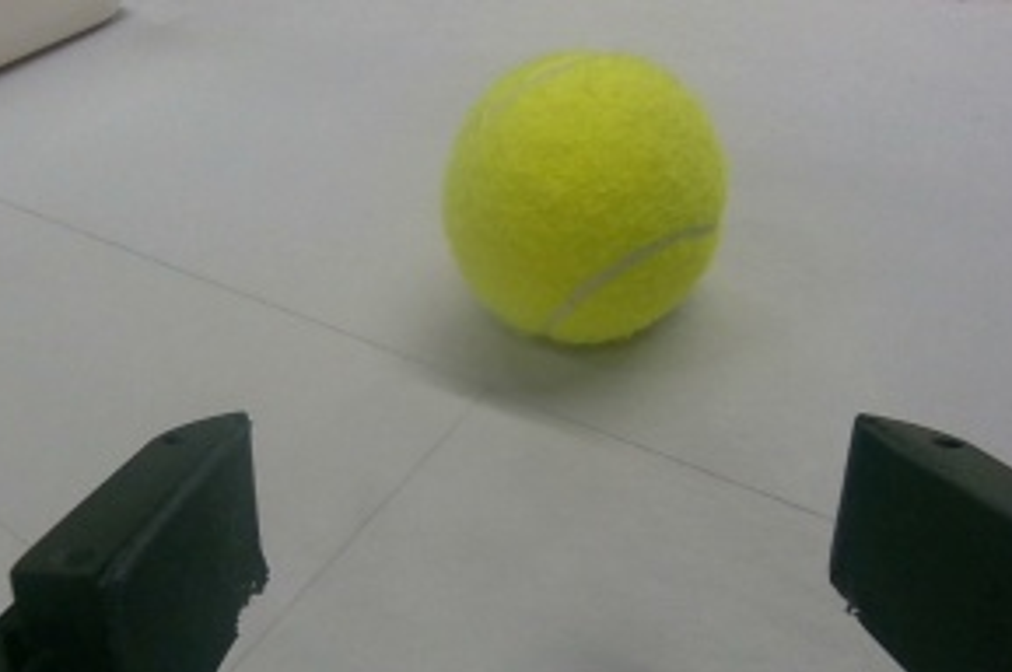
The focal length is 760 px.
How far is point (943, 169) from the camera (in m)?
0.238
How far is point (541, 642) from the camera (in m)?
0.141
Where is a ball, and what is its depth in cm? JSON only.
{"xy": [583, 194], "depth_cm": 15.4}
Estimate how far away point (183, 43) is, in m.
0.400
